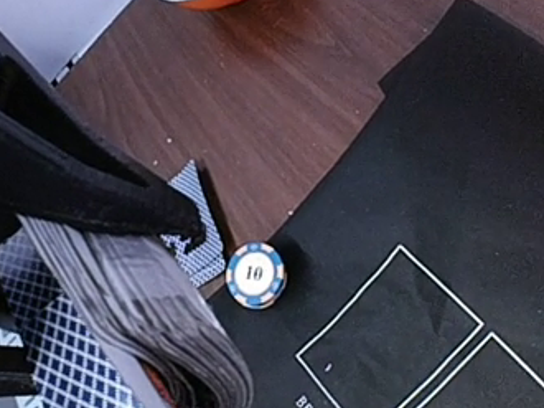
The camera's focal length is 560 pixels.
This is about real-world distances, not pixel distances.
The point at (x=106, y=78) and the point at (x=445, y=121) sit about 14in from each other.
Checking the point at (x=356, y=103) against the point at (x=470, y=258), the farther from the camera turns out to be the point at (x=356, y=103).
From the viewpoint of this photo, the point at (x=429, y=50) is 14in away.
The depth of the point at (x=406, y=306) is 13in.
The point at (x=429, y=217) sits 13in from the camera.
